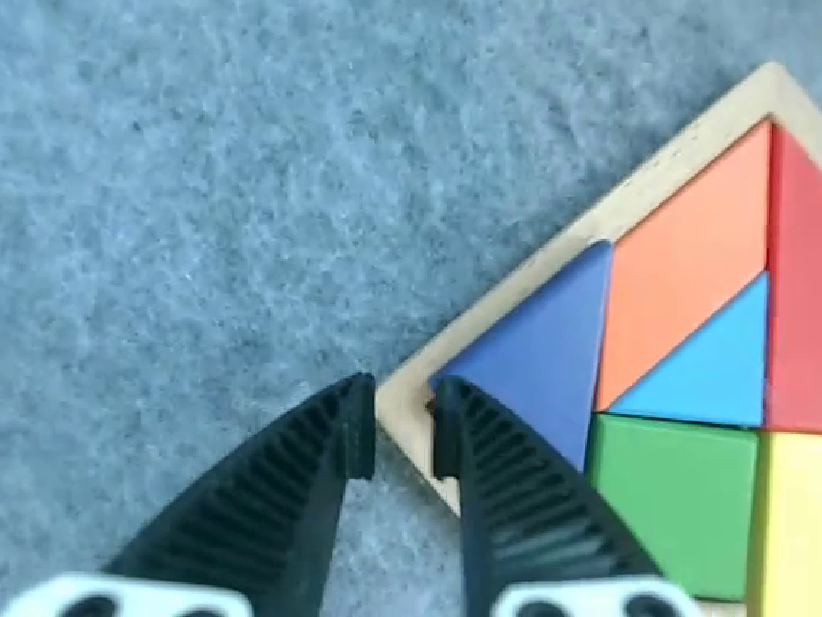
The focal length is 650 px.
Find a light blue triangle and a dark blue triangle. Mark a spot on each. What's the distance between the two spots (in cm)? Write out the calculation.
Light blue triangle: at (704, 365), depth ≈ 13.3 cm
Dark blue triangle: at (540, 356), depth ≈ 13.1 cm
Offset across the image ≈ 3.4 cm
Depth offset = 13.3 - 13.1 = 0.2 cm
Distance = sqrt(offset across the image^2 + depth offset^2) = sqrt(3.4^2 + 0.2^2) = 3.4 cm
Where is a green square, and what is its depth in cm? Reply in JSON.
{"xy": [668, 480], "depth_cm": 13.1}
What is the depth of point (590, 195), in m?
0.15
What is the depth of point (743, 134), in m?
0.15
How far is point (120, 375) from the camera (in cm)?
14.0
